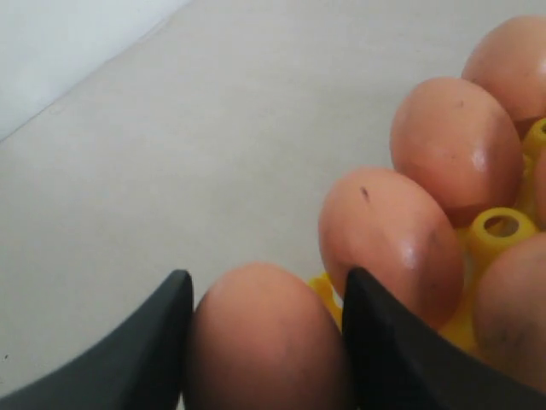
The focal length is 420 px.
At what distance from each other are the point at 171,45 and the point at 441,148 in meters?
0.485

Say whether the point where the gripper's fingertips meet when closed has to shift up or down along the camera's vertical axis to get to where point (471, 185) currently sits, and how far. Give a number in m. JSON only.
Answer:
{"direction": "up", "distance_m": 0.032}

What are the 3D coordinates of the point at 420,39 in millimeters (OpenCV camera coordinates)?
(110, -110, 314)

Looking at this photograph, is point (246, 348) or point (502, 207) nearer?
point (246, 348)

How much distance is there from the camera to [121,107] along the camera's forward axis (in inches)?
18.36

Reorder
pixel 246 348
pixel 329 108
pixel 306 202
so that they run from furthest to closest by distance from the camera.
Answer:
pixel 329 108 → pixel 306 202 → pixel 246 348

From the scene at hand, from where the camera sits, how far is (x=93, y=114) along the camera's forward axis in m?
0.485

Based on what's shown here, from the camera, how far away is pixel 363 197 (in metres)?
0.124

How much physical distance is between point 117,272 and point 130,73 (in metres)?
0.346

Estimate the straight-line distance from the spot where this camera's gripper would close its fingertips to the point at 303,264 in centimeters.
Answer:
9.2

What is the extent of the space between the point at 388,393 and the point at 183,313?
0.052 meters

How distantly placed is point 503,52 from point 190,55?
397 mm

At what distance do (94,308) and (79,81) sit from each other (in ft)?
1.400

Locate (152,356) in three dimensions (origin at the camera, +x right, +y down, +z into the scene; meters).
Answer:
(-0.023, 0.033, 0.083)

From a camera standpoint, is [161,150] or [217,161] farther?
[161,150]

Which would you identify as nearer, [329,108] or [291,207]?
[291,207]

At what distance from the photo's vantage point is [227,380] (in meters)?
0.086

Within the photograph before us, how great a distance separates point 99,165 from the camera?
384 millimetres

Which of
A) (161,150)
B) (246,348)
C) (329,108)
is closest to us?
(246,348)

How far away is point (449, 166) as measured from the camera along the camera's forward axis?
138mm

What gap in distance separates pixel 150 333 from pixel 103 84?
530 mm

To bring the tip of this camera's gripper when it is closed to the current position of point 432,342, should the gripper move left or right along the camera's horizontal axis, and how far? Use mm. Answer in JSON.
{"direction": "right", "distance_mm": 31}

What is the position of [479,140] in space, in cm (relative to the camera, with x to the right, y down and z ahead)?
(6.6, -1.5, 13.5)

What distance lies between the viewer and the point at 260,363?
0.086 metres

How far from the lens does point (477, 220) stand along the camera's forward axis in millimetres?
132

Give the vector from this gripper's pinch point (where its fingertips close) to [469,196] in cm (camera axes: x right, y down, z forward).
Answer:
(6.5, -2.9, 1.7)

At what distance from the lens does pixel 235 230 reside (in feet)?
0.816
